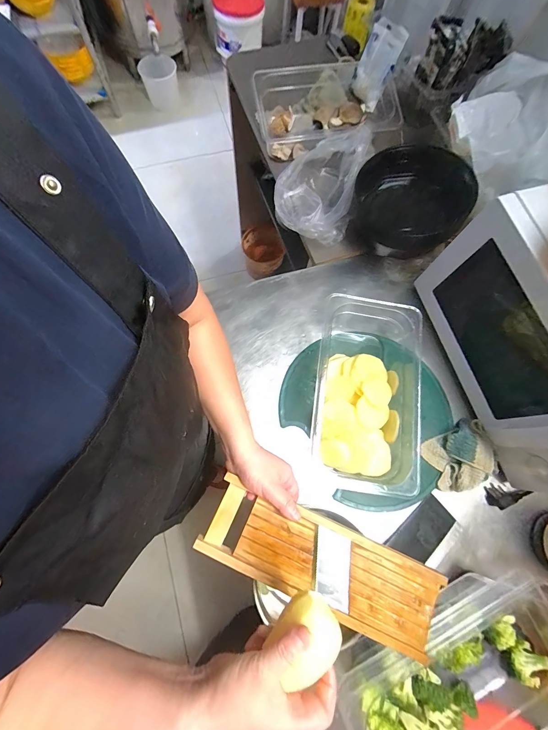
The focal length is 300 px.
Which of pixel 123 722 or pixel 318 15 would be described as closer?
pixel 123 722

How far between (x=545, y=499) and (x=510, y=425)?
0.650 feet

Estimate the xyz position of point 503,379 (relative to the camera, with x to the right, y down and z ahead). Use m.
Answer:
(0.392, 0.025, 0.519)

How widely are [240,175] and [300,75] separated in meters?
0.603

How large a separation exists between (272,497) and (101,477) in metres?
0.223

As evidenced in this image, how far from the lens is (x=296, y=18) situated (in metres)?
1.823

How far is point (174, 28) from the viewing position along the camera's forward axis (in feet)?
5.705

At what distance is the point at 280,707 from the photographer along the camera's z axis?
0.829ft

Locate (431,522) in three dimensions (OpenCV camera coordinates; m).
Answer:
(0.281, 0.280, 0.544)

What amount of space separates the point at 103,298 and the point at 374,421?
0.470 m

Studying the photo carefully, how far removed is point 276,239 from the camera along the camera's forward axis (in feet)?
4.559

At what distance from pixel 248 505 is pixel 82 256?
18.06 inches

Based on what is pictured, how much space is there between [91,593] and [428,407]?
596 mm

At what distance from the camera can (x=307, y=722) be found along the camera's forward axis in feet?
0.837

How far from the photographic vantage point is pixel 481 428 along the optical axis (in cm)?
57.0

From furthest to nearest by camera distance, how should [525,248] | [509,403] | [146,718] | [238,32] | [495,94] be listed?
[238,32] > [495,94] > [509,403] > [525,248] > [146,718]

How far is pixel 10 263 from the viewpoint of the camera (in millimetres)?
149

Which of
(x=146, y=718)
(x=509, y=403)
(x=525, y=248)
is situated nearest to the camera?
(x=146, y=718)

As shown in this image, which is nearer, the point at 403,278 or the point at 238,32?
the point at 403,278

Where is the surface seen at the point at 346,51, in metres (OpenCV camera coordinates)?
(0.206, -0.887, 0.835)

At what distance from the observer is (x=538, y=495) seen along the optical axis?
57.2cm

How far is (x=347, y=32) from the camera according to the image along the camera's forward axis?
0.814 metres

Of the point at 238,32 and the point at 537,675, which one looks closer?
the point at 537,675
